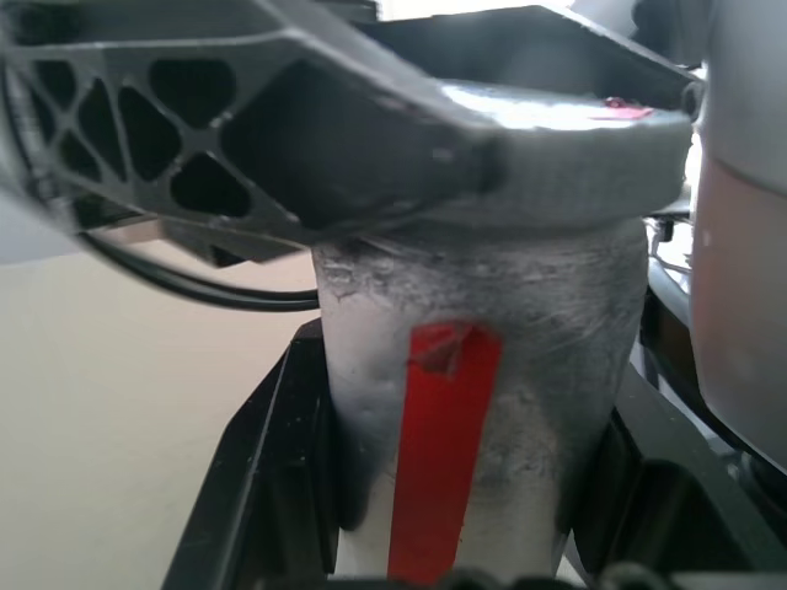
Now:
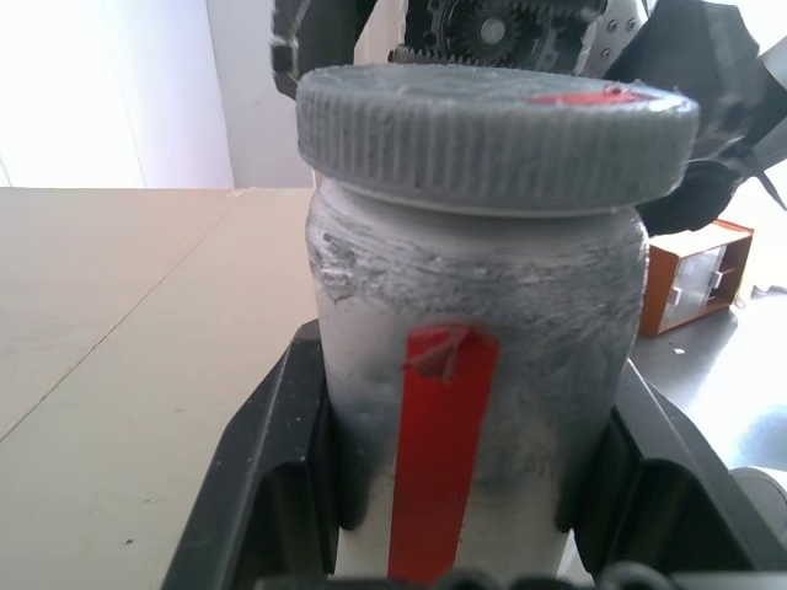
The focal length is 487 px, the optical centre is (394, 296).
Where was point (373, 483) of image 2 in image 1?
on the gripper
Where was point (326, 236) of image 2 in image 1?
moved
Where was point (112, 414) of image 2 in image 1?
out of view
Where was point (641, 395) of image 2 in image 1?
on the gripper
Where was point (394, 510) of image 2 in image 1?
on the gripper
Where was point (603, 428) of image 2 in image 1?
on the gripper
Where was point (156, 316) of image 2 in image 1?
out of view
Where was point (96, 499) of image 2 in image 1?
out of view
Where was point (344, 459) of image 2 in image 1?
on the gripper
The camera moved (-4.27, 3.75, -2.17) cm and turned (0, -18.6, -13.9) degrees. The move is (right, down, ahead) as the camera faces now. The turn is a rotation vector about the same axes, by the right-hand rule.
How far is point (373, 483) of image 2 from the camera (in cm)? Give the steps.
Same point in image 1: it moves with the camera, so can't triangulate
Estimated depth ≈ 6.7 cm
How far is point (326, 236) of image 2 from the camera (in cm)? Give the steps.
Same point in image 1: it moved, so can't triangulate
Estimated depth ≈ 6.0 cm
